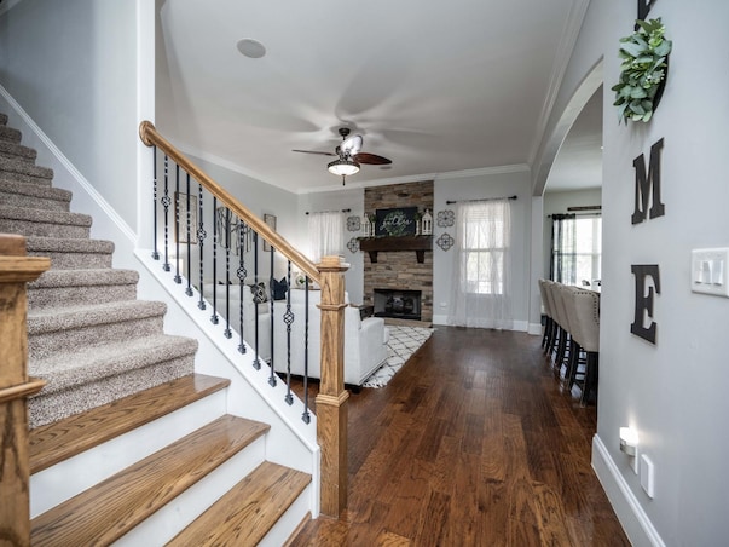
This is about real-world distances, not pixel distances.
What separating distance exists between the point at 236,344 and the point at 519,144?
4.86 meters

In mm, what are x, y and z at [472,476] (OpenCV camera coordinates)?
(611, 1146, 1851)

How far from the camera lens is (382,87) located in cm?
336

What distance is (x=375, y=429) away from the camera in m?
2.37

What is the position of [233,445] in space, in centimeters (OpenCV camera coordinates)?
(-55, 73, 140)

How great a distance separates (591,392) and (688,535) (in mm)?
2092

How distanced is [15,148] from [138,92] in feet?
3.86

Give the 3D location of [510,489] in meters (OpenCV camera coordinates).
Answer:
(0.78, 1.15, 1.75)

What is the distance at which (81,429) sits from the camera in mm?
1174

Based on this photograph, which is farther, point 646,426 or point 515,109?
point 515,109

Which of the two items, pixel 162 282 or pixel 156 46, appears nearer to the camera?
pixel 162 282

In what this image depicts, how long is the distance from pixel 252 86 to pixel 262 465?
11.3ft

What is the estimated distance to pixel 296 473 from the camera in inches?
59.6

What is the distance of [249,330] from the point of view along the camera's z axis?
3.39 meters

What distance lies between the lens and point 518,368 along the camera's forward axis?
12.2 feet

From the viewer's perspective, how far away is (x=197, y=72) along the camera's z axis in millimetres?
3179

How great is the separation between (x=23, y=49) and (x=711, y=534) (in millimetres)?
4673

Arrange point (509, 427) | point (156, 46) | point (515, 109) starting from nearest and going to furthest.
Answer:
point (509, 427) → point (156, 46) → point (515, 109)

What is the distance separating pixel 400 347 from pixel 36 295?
12.6 ft

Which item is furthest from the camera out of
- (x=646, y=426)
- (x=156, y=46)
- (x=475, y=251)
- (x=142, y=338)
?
(x=475, y=251)

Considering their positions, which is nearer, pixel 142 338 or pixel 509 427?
pixel 142 338

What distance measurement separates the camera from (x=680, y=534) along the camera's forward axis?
3.52ft

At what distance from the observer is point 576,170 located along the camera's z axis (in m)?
5.85
